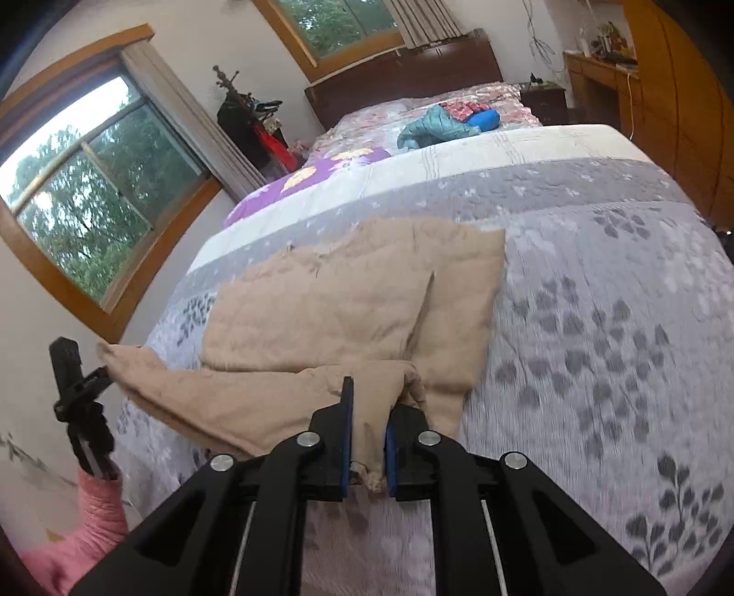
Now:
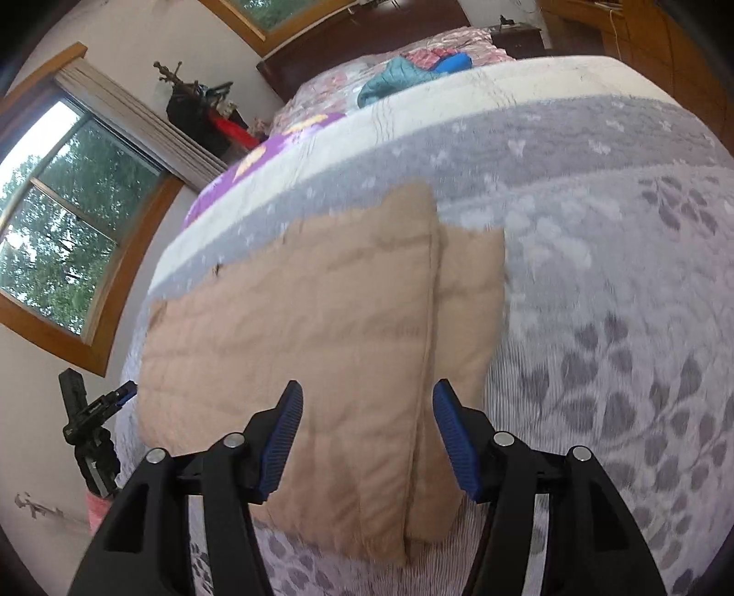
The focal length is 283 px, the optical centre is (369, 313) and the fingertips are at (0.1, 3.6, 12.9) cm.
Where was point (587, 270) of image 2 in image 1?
[553, 256]
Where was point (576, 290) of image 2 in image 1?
[545, 266]
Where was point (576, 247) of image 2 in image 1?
[547, 245]
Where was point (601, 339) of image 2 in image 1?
[559, 288]
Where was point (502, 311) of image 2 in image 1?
[502, 273]
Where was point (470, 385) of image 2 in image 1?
[480, 309]
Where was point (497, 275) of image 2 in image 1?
[500, 252]
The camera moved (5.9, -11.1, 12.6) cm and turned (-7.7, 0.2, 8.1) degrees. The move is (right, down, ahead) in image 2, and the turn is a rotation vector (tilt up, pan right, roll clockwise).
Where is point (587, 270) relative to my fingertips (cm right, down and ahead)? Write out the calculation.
Same point in image 1: (553, 256)
Lens distortion: too large to triangulate
Depth by eye: about 15.2 cm
Right of the camera: about 15.2 cm
Down from the camera: about -3.0 cm
From the fingertips = (right, down, depth) - fingertips = (15.2, -3.0, 15.2) - (0.1, 3.6, 12.9) = (15.1, -6.6, 2.3) cm
Between the fingers? no
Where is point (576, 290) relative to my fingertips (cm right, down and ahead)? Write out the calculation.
Same point in image 1: (545, 266)
Lens distortion: too large to triangulate
Depth by eye: about 15.3 cm
Right of the camera: about 14.0 cm
Down from the camera: about -1.5 cm
From the fingertips = (right, down, depth) - fingertips = (14.0, -1.5, 15.3) - (0.1, 3.6, 12.9) = (13.9, -5.1, 2.4) cm
Between the fingers? no
